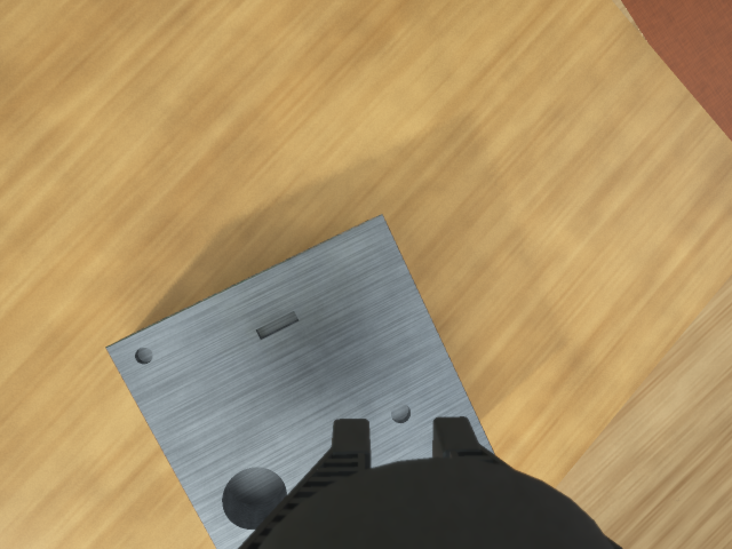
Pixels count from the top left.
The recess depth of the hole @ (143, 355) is 0.004 m.
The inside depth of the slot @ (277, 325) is 0.006 m.
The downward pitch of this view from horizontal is 80°.
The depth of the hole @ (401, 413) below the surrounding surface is 0.004 m.
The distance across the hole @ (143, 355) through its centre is 0.007 m.
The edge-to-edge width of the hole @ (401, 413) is 0.009 m.
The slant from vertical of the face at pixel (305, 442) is 90°.
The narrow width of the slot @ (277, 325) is 0.005 m.
